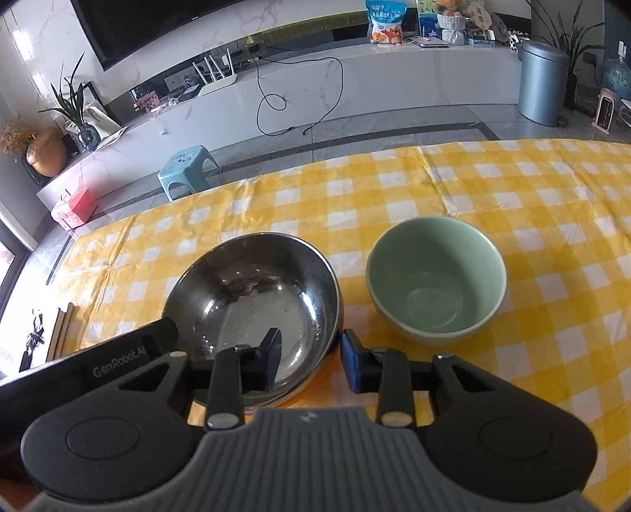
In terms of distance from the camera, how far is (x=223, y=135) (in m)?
1.231

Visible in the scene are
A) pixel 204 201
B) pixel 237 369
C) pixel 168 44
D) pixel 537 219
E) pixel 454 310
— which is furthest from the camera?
pixel 168 44

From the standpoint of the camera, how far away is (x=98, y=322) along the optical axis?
28.6 centimetres

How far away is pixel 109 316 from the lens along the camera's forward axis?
0.943 ft

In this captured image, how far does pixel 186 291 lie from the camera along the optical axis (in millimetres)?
179

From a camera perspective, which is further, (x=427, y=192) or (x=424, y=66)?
(x=424, y=66)

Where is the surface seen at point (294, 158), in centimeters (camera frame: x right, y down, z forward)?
(-6.2, -41.1, 108.5)

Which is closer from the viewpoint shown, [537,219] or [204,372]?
[204,372]

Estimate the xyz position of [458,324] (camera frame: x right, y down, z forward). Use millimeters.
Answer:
(103, 41, 186)

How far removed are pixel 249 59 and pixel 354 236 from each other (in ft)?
4.338

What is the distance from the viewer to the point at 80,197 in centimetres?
127.5

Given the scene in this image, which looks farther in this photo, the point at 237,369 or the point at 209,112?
the point at 209,112

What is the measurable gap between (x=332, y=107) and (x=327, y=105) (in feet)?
0.074

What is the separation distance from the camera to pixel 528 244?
0.216m

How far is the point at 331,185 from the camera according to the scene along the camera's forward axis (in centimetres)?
32.3

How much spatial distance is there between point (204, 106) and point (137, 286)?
44.13 inches

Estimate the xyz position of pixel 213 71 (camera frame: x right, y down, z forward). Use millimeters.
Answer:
(-463, -924, 1134)

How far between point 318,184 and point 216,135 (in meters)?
1.123

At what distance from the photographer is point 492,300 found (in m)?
0.158

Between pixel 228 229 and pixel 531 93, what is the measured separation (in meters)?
1.400

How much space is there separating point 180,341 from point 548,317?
267 mm

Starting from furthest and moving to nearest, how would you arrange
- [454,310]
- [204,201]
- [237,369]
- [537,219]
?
[204,201], [537,219], [454,310], [237,369]

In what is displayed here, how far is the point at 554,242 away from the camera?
0.209m
